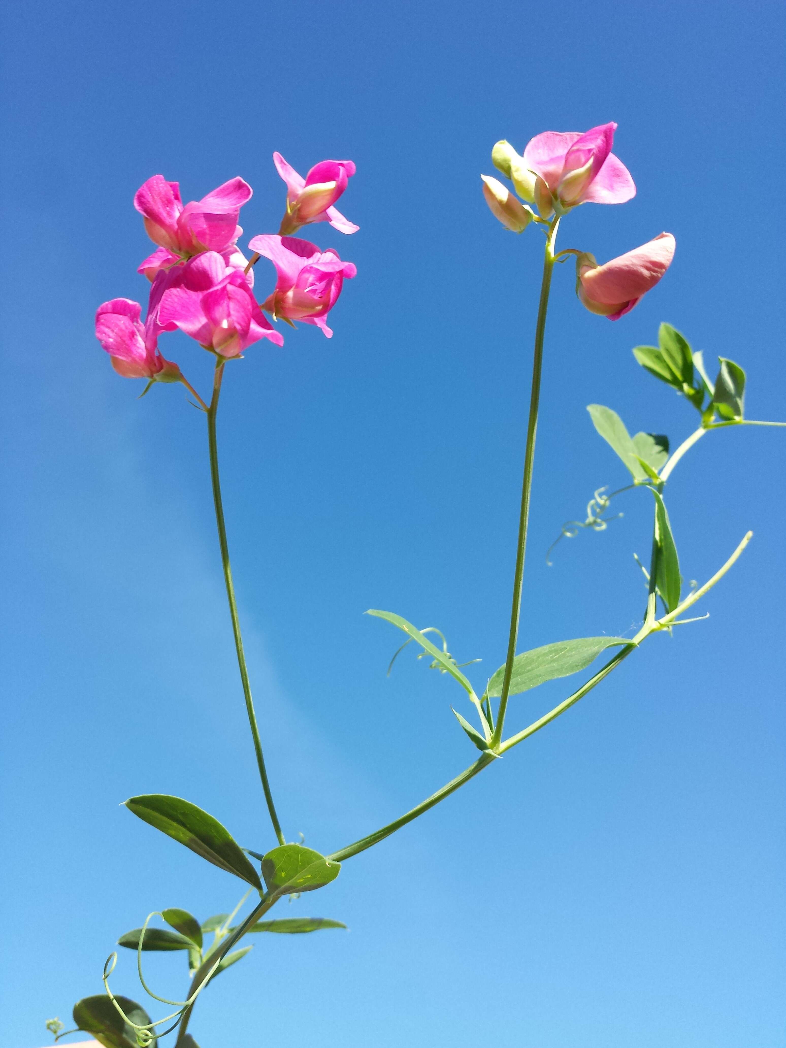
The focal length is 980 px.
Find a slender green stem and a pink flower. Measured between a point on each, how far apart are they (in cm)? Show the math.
Slender green stem: pixel (526, 474), depth ≈ 11.0 cm
Pink flower: pixel (212, 306), depth ≈ 11.9 cm
Offset in the image plane ≈ 4.3 cm
Depth offset = 11.9 - 11.0 = 0.9 cm
Total distance = √(offset in the image plane² + depth offset²) = √(4.3² + 0.9²) = 4.4 cm
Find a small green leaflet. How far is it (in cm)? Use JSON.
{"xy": [551, 662], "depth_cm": 13.0}
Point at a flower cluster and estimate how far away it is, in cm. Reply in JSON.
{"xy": [225, 273], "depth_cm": 12.2}
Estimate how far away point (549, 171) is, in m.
0.12
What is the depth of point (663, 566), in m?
0.14
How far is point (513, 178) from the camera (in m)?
0.12
